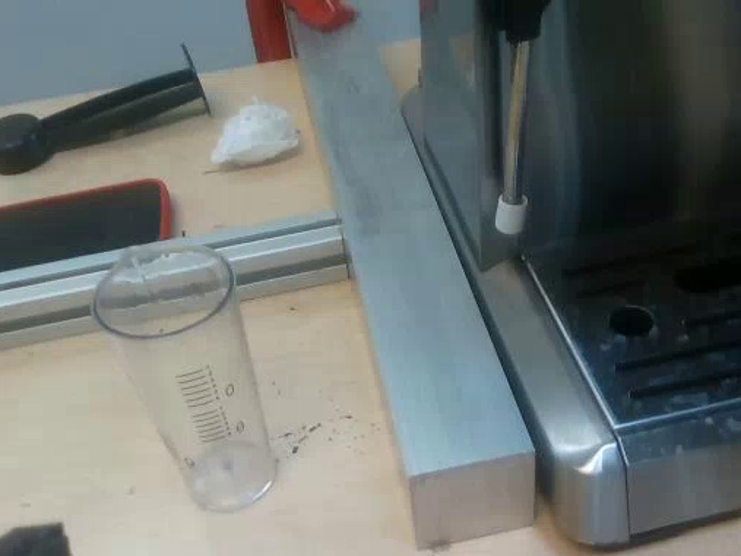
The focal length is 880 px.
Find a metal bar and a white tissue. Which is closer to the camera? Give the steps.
Metal bar: pixel (466, 446), depth: about 34.7 cm
White tissue: pixel (262, 132), depth: about 58.5 cm
Compare the depths: 34.7 < 58.5
Closer to the camera: metal bar
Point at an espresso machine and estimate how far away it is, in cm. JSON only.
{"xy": [642, 164], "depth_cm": 39.5}
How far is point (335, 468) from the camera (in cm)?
41.0
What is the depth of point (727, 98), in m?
0.382
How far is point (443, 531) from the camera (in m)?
0.369
